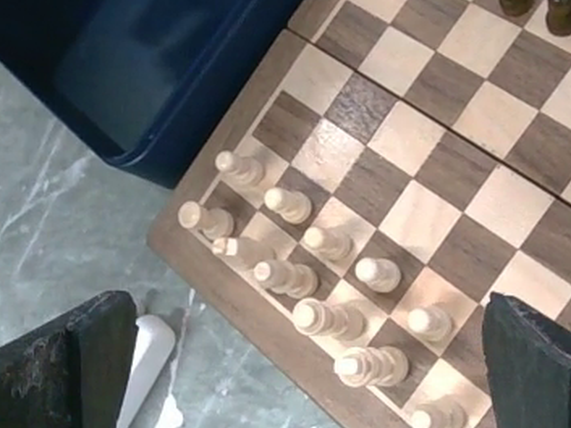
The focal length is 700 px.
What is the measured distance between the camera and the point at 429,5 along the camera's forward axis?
1.155ft

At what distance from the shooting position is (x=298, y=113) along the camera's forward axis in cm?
37.3

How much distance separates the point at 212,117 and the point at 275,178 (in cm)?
5.6

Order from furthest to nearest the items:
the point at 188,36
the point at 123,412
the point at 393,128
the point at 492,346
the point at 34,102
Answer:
the point at 34,102, the point at 188,36, the point at 123,412, the point at 393,128, the point at 492,346

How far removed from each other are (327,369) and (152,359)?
4.34 inches

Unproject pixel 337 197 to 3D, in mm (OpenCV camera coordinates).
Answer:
(27, -8, 353)

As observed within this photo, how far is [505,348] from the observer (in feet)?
0.420

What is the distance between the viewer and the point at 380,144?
1.140ft

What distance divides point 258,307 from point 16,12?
0.279m

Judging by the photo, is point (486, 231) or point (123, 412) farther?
point (123, 412)

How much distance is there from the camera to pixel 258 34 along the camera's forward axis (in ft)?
1.268

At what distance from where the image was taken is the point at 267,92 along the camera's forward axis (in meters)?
0.385

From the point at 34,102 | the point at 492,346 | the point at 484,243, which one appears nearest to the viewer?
the point at 492,346

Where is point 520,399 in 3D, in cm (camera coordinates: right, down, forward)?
(4.0, 3.2, 11.8)

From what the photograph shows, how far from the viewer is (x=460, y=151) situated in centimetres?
32.8

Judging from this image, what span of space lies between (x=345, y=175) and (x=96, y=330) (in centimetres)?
23.6

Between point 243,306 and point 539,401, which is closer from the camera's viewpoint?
point 539,401

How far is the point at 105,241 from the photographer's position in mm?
448

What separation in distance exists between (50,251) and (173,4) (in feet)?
0.588

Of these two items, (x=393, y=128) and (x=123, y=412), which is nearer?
(x=393, y=128)

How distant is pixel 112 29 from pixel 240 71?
136 millimetres

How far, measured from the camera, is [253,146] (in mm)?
383

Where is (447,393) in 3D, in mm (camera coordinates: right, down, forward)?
(72, 80, 308)
